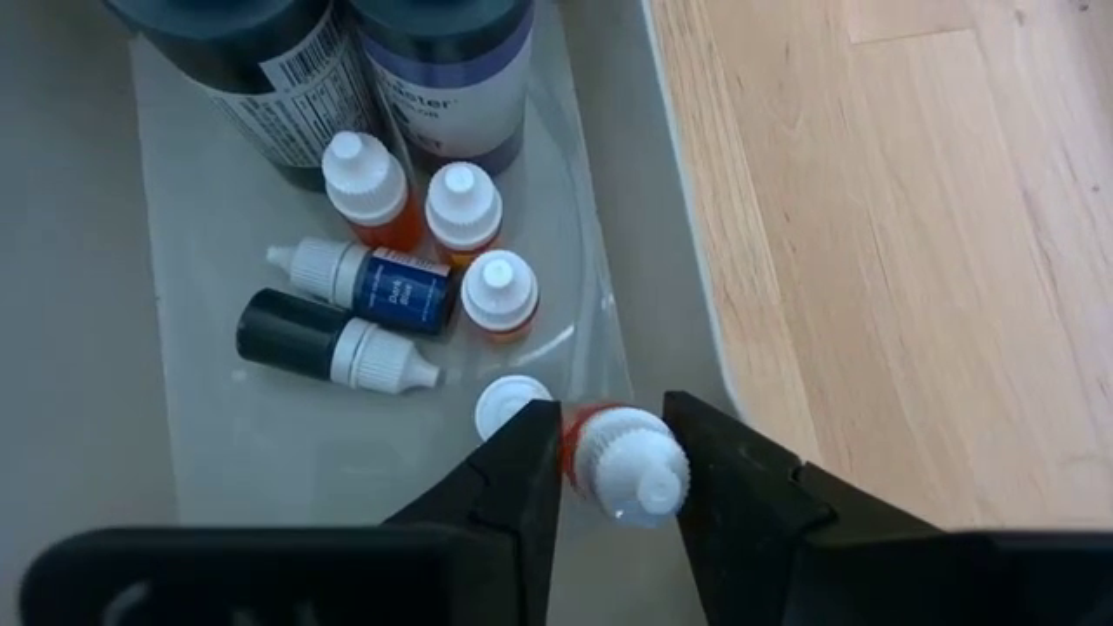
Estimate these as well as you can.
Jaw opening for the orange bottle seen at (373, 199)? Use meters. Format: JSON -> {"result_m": 0.017}
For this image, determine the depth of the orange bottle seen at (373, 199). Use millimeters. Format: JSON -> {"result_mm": 125}
